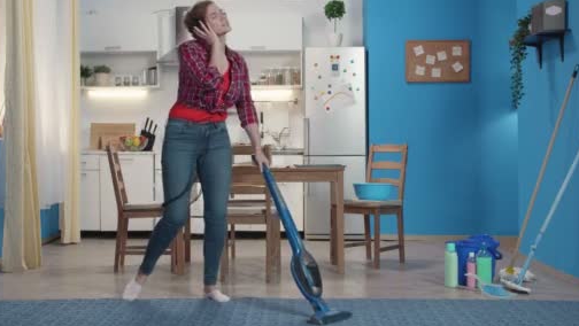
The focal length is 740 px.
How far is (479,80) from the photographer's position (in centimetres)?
663

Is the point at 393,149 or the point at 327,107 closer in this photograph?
the point at 393,149

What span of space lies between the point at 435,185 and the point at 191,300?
11.5 feet

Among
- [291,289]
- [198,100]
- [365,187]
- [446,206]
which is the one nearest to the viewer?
[198,100]

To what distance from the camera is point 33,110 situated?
193 inches

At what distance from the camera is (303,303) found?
12.1 feet

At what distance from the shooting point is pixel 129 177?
266 inches

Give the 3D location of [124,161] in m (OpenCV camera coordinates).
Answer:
(-1.51, -0.02, 6.76)

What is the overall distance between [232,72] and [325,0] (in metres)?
3.98

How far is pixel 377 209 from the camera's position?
4987mm

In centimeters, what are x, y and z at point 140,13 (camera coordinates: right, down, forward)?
(-147, -148, 728)

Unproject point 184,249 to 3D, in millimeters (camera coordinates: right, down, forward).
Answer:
(-687, 567, 4819)

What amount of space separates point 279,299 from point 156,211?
1168 mm

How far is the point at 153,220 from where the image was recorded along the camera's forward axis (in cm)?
677

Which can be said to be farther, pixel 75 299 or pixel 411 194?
pixel 411 194

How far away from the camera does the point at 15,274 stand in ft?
15.1

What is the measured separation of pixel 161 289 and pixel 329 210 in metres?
2.85

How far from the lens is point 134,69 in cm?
725

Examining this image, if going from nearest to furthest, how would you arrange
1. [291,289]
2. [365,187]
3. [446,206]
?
1. [291,289]
2. [365,187]
3. [446,206]

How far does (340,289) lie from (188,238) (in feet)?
4.40

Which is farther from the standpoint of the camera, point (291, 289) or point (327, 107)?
point (327, 107)

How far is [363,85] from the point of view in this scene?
6689 mm

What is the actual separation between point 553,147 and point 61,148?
3.79m
